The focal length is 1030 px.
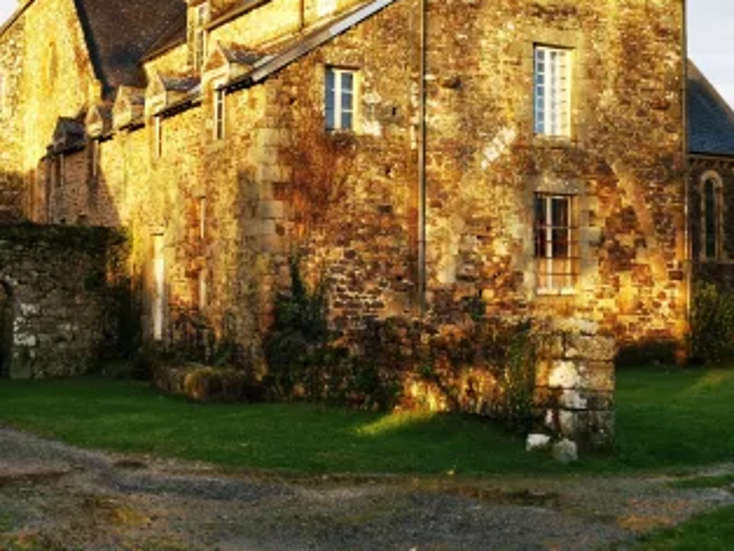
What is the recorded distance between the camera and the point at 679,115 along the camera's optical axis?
23.7m

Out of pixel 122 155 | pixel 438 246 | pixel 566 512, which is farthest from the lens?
pixel 122 155

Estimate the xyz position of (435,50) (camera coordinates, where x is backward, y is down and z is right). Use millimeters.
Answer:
(-20117, -4414, 1340)

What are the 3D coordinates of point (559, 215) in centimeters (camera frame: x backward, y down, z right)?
(-2203, -127, 397)

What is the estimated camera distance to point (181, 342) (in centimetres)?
2119

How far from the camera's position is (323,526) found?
960 centimetres

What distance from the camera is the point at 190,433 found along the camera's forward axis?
14.3 meters

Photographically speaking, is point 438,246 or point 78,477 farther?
point 438,246

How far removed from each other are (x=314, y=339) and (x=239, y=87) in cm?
491

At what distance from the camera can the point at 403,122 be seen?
64.8 ft

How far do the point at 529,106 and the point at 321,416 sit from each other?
889cm

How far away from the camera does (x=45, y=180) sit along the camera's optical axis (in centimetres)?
3165

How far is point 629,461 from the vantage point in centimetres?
1327

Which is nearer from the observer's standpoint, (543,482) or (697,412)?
(543,482)

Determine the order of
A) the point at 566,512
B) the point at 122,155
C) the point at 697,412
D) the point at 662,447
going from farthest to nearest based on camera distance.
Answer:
the point at 122,155
the point at 697,412
the point at 662,447
the point at 566,512

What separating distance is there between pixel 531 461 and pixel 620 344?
10344mm

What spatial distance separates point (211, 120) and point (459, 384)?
8.03m

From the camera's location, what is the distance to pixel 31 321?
21868 mm

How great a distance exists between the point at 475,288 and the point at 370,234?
259cm

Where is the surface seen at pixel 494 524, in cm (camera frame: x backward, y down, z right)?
(-991, 227, 114)

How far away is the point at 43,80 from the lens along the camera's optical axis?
33317 mm

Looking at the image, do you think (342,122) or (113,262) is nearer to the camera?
(342,122)

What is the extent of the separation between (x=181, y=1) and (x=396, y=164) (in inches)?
715
